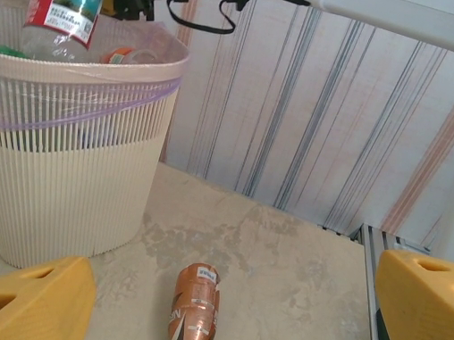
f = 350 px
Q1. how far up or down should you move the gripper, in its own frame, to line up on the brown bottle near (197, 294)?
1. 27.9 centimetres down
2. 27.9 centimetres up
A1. 1. 27.9 centimetres down

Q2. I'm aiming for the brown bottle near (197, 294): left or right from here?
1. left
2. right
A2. 1. left

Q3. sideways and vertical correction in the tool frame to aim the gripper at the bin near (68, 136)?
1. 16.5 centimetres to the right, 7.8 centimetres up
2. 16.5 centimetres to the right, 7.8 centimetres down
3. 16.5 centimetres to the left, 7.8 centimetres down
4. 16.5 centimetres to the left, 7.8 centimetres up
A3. 3. 16.5 centimetres to the left, 7.8 centimetres down

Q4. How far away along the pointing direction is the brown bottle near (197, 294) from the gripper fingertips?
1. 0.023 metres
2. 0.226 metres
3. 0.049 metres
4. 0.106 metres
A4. 2. 0.226 metres

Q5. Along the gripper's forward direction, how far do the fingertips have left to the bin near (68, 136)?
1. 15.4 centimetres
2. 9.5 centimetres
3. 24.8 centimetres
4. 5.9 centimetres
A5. 3. 24.8 centimetres

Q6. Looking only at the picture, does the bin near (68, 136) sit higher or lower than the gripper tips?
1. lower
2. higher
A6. 2. higher

